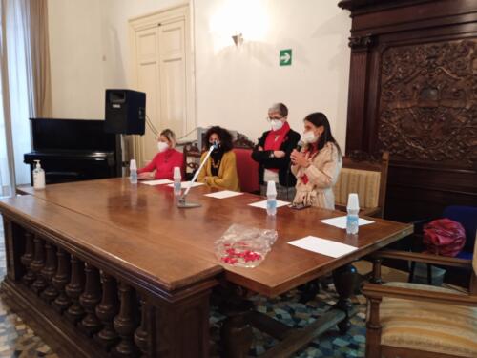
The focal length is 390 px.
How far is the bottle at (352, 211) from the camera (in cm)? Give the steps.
Edge pixels: (353, 192), (352, 234)
Real size ≈ 24.3 cm
Apparent size = √((353 − 352)² + (234 − 192)²) = 42 px
Depth = focal length × real size ÷ apparent size = 390 × 24.3 ÷ 42 = 225.6 cm
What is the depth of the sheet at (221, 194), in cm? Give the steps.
Edge pixels: (205, 195), (243, 193)
Real size ≈ 34.1 cm
Apparent size = √((243 − 205)² + (195 − 193)²) = 38 px
Depth = focal length × real size ÷ apparent size = 390 × 34.1 ÷ 38 = 350.0 cm
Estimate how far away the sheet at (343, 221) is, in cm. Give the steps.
Edge pixels: (320, 221), (374, 223)
Real size ≈ 35.2 cm
Apparent size = √((374 − 320)² + (223 − 221)²) = 54 px
Depth = focal length × real size ÷ apparent size = 390 × 35.2 ÷ 54 = 254.2 cm
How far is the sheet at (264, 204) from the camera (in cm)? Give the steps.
Edge pixels: (248, 204), (289, 204)
Real size ≈ 32.6 cm
Apparent size = 289 − 248 = 41 px
Depth = focal length × real size ÷ apparent size = 390 × 32.6 ÷ 41 = 310.1 cm
